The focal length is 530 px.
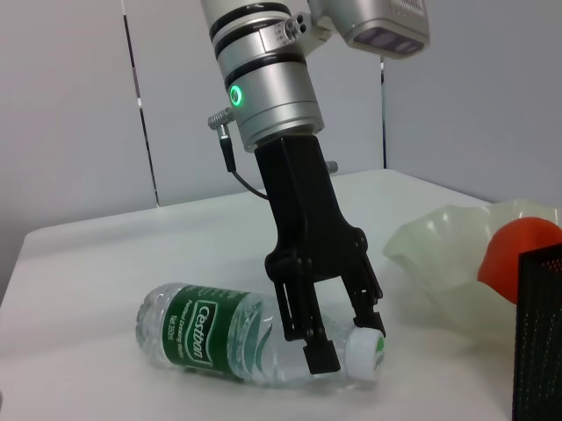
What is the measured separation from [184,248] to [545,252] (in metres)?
0.452

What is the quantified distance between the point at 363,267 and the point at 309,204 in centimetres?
6.1

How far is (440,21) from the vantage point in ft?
2.409

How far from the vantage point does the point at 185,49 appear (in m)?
0.799

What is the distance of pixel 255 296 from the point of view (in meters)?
0.381

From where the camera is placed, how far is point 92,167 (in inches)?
31.93

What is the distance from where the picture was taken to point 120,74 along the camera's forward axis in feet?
2.573

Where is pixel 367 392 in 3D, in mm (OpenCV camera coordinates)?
(54, 121, 358)

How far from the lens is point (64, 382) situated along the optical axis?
1.313 feet

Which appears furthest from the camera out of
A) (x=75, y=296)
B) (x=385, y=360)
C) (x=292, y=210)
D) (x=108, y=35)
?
(x=108, y=35)

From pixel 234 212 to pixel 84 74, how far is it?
291 millimetres

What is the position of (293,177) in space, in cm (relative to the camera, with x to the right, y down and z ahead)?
(0.4, -2.1, 31.8)

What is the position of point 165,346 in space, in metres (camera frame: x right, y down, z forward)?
(-0.086, 0.096, 0.380)

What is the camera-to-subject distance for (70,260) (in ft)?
2.128

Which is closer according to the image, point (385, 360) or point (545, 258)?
point (545, 258)

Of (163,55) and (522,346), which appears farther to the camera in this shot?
(163,55)

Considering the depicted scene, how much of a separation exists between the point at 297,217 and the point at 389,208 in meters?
0.434

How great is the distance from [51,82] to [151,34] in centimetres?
15.7

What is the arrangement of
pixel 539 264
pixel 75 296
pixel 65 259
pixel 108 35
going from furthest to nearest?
pixel 108 35, pixel 65 259, pixel 75 296, pixel 539 264

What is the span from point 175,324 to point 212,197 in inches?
19.83

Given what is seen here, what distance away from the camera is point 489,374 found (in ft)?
1.199

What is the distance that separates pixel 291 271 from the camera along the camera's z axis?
306 mm

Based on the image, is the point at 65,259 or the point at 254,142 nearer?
the point at 254,142
